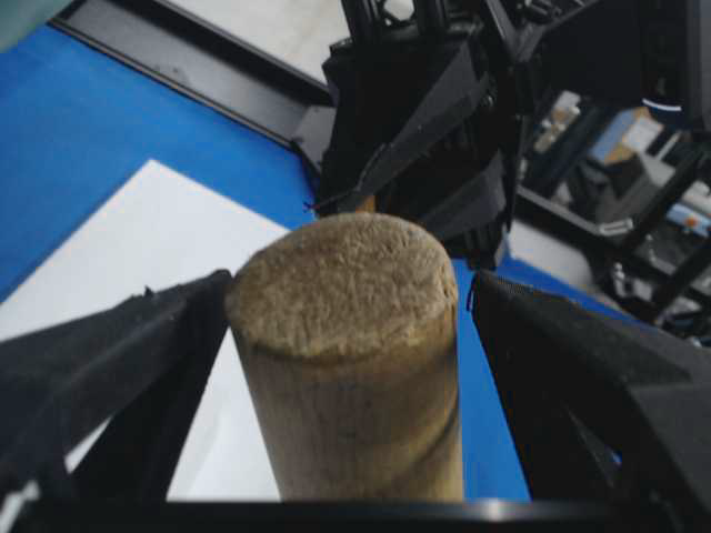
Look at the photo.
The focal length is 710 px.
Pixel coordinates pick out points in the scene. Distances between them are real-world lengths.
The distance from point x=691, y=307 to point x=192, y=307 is 850 mm.
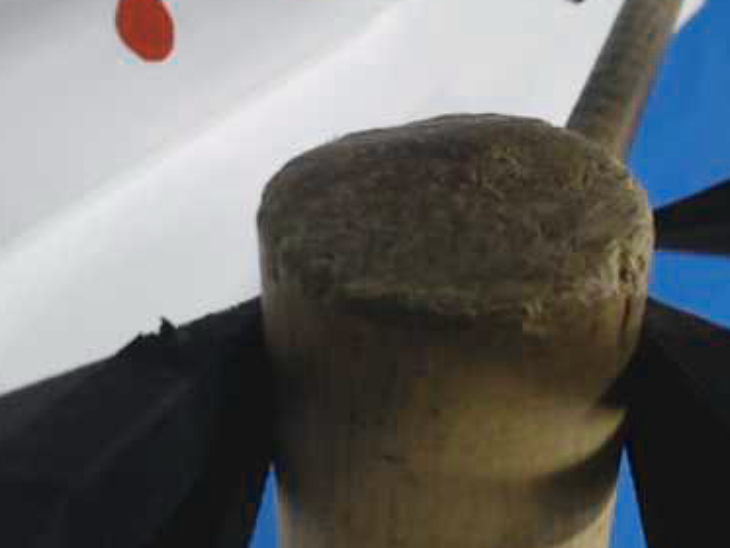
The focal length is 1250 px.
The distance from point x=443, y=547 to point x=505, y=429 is 17 mm.
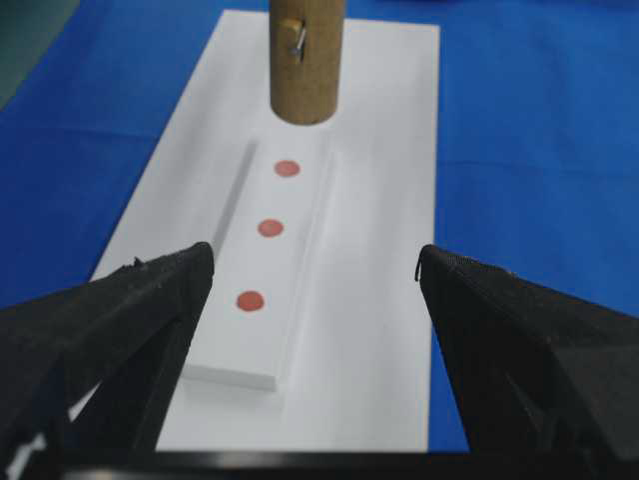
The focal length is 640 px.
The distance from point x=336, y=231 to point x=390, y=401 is 135 mm.
